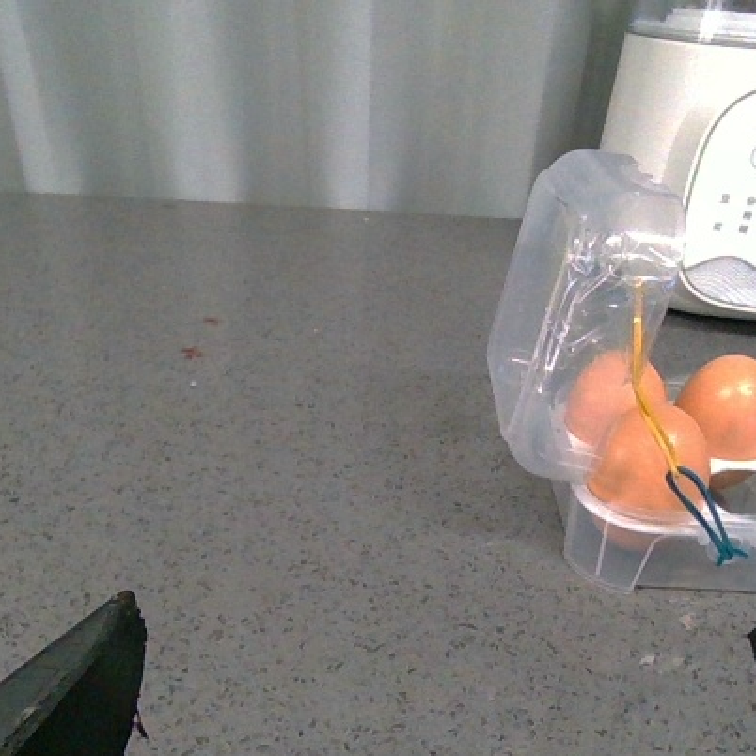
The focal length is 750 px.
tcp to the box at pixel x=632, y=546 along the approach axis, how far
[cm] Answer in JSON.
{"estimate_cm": 13.4}

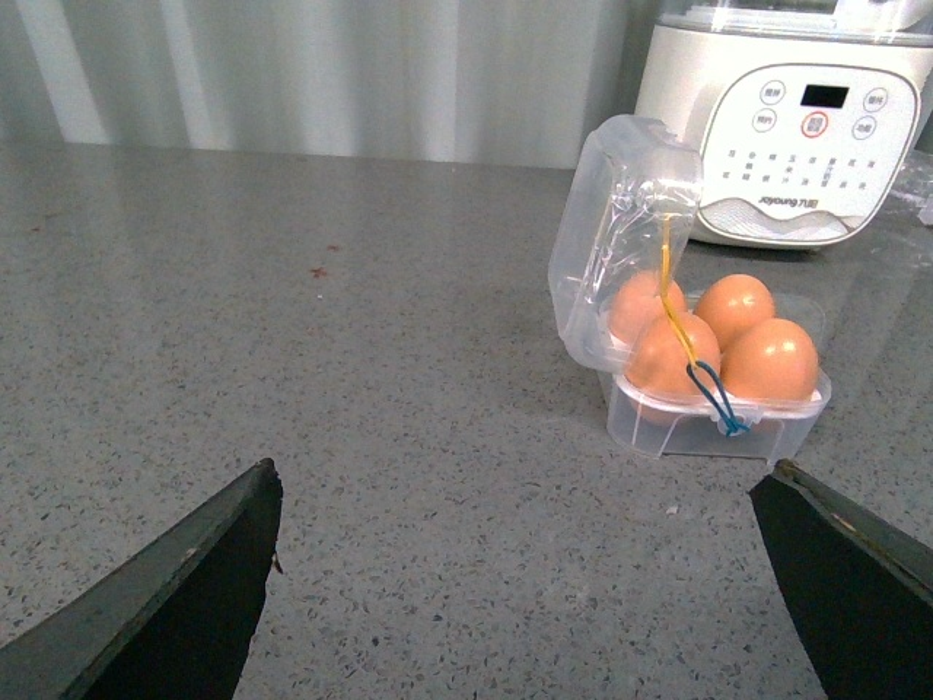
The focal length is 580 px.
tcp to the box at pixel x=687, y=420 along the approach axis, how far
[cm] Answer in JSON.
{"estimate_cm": 13.3}

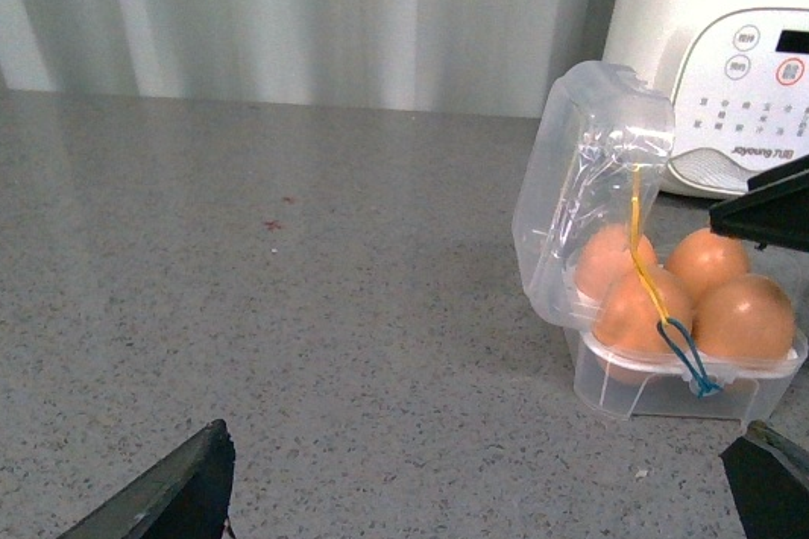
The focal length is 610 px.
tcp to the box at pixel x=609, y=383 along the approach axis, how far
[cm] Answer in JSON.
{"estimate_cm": 13.6}

